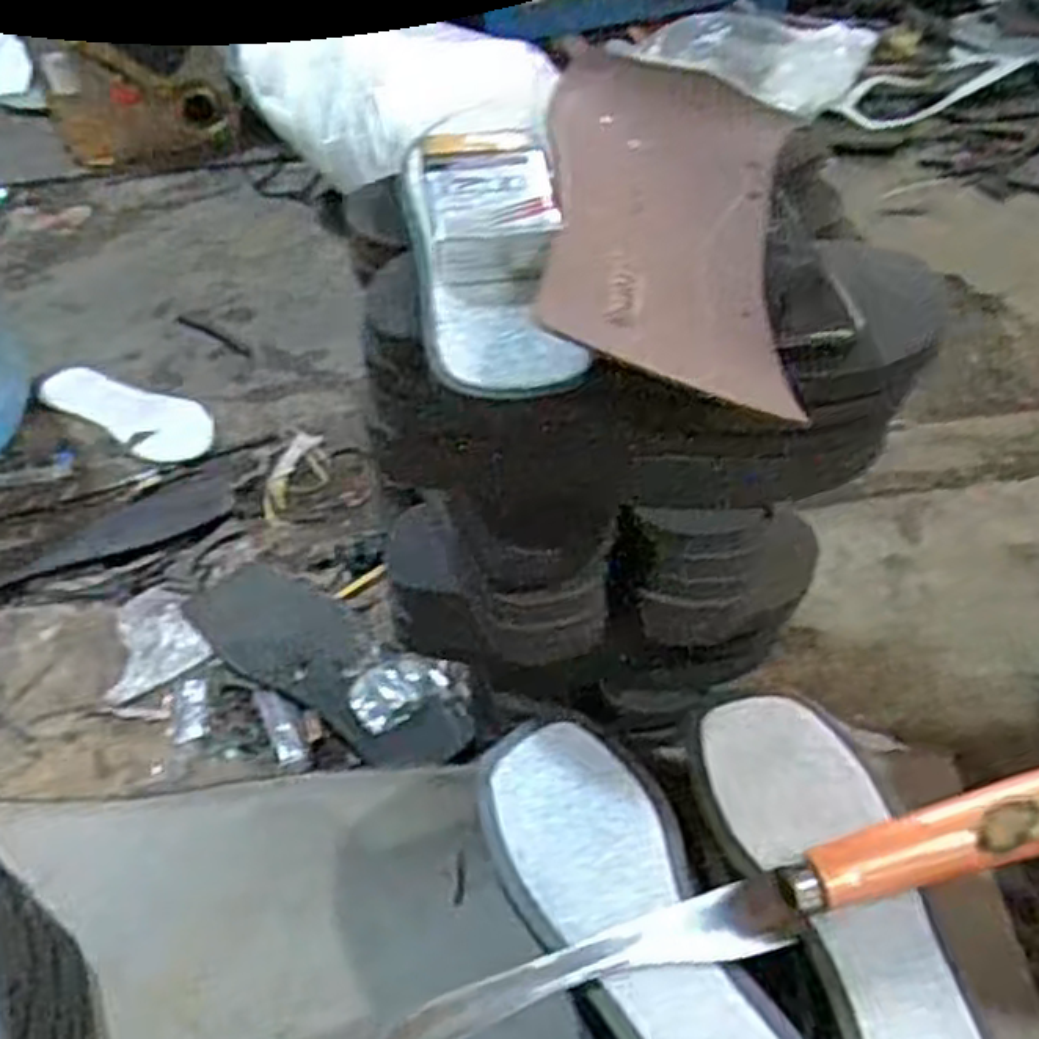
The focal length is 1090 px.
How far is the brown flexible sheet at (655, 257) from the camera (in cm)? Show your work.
Opposite edges: (578, 47), (805, 422)
Real size: about 20.4 cm
Size in pixels = sqrt((805 - 578)^2 + (422 - 47)^2) = 438 px
Depth = focal length * real size / size in pixels = 1090 * 20.4 / 438 = 50.8 cm
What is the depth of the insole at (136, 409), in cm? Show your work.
Opposite edges: (36, 390), (213, 445)
Real size: about 19.1 cm
Size in pixels = sqrt((213 - 36)^2 + (445 - 390)^2) = 185 px
Depth = focal length * real size / size in pixels = 1090 * 19.1 / 185 = 112.5 cm
